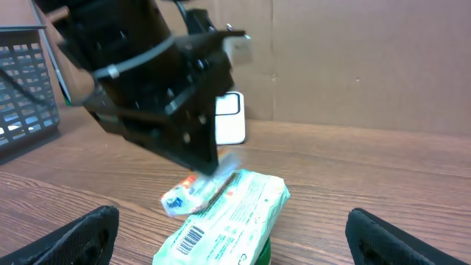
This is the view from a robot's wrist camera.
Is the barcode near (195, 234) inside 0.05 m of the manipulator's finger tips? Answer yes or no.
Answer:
No
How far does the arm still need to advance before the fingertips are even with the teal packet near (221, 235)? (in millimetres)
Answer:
64 mm or so.
